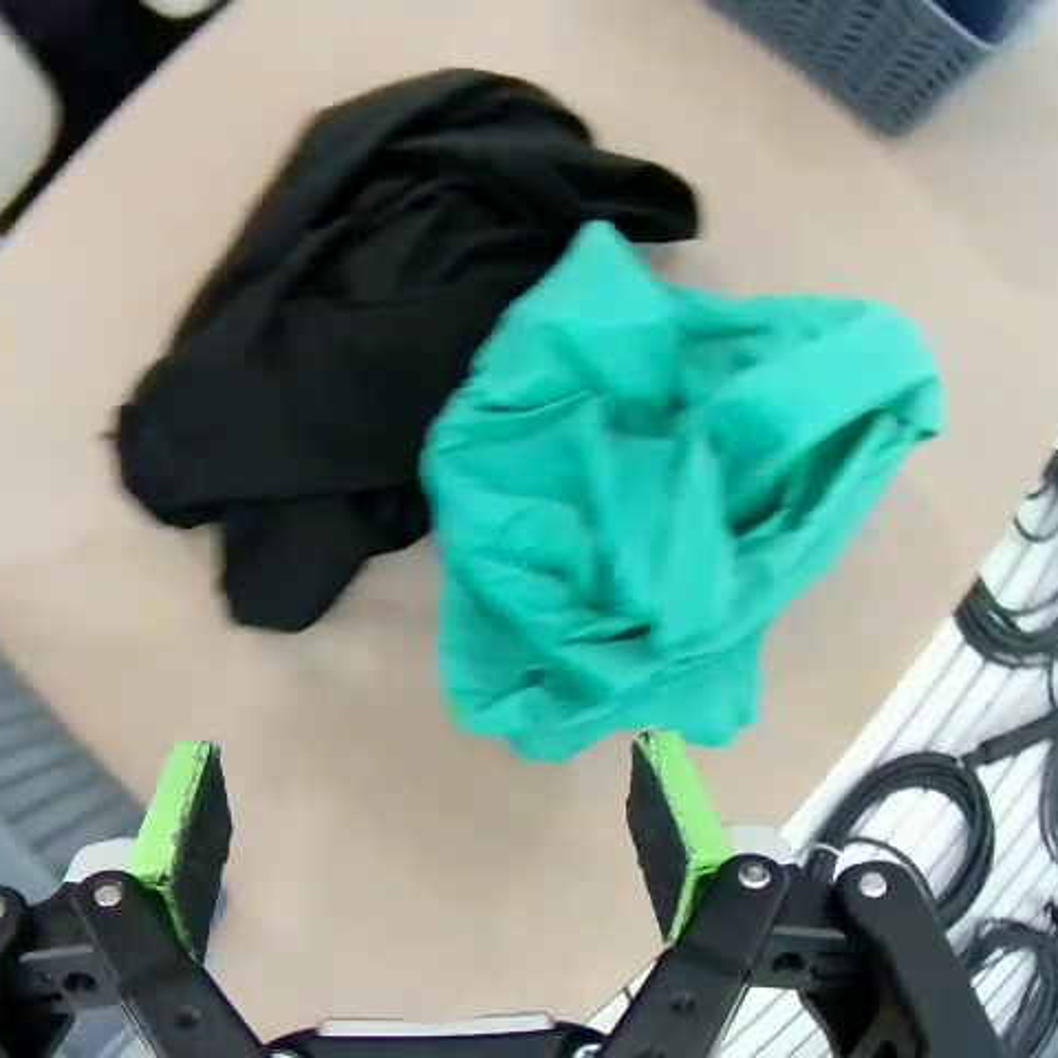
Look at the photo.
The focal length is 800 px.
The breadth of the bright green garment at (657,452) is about 151 millimetres.
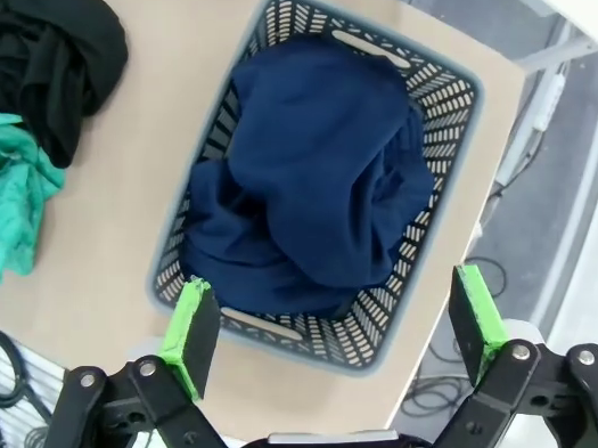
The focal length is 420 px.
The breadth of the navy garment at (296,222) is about 151 millimetres.
